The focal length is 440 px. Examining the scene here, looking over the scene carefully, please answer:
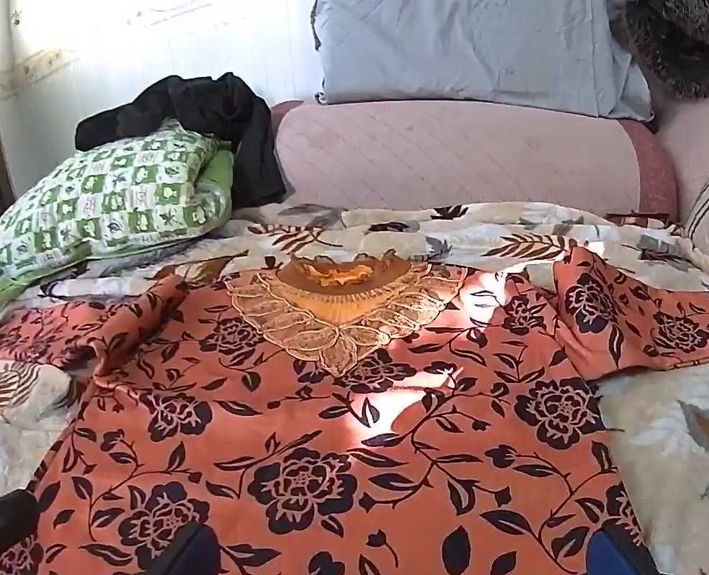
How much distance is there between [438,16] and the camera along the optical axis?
2.420 feet

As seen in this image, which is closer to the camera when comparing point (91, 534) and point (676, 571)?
point (676, 571)

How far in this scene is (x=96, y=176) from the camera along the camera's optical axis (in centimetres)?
65.6

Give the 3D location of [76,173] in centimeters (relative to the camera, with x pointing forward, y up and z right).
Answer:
(66.7, 23.4, -49.1)

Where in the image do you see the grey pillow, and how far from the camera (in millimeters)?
(464, 24), 734 millimeters

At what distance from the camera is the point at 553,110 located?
2.441ft

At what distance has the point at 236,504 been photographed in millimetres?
276

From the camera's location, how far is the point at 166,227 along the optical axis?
663 mm

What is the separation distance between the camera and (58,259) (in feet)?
2.14

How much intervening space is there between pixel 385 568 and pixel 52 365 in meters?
0.47

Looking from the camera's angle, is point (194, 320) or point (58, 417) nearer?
point (58, 417)

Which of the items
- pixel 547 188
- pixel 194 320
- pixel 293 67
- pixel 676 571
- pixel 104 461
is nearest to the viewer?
pixel 676 571

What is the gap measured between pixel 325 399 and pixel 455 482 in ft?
0.43

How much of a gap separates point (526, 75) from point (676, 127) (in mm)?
347

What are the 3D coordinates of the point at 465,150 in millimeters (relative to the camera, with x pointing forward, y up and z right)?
(718, 241, 180)

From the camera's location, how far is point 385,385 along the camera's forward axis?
369 millimetres

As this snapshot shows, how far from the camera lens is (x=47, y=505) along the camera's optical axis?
27.9 centimetres

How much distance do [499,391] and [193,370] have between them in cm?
29.6
